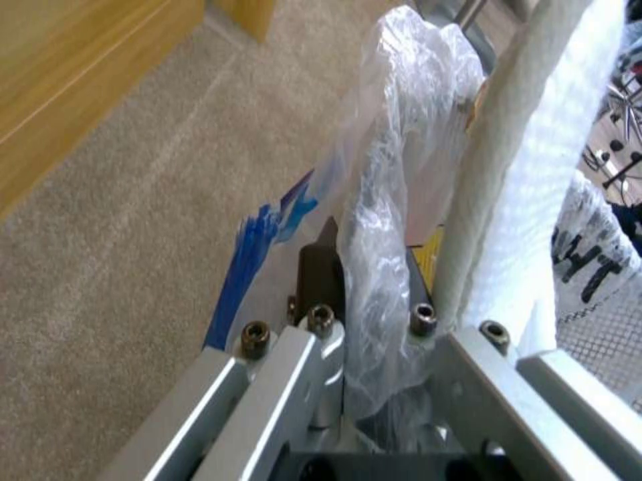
the crinkly plastic bag at pixel x=391, y=201 camera distance: 115 millimeters.
camera-to-spot at x=153, y=385 distance: 408 millimeters.
the spot at x=299, y=240 z-depth: 140 millimeters.
the spot at x=16, y=372 range from camera: 352 millimeters.
lens-to-spot at x=174, y=34 distance: 623 millimeters.
